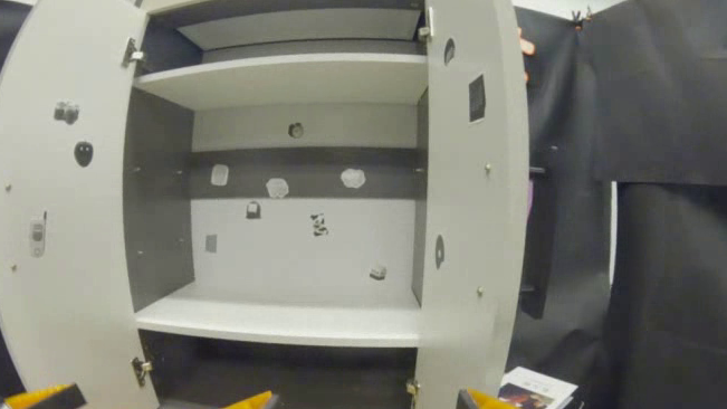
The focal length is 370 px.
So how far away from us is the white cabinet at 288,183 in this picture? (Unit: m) 0.762 meters
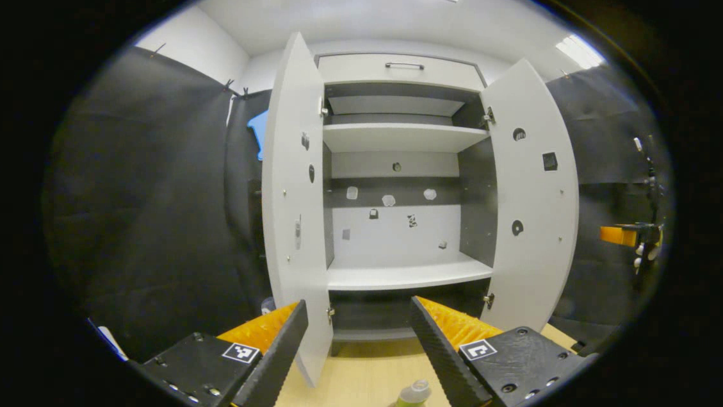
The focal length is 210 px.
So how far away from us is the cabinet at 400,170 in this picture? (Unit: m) 0.736 meters
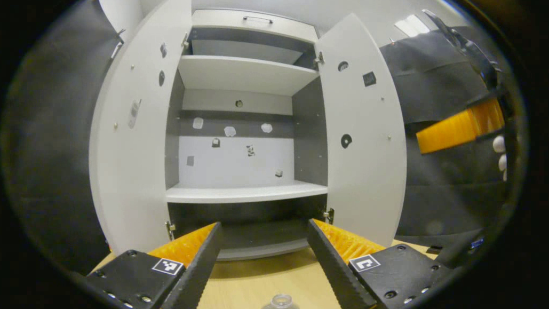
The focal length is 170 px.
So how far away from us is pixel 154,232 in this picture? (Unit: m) 0.230 meters
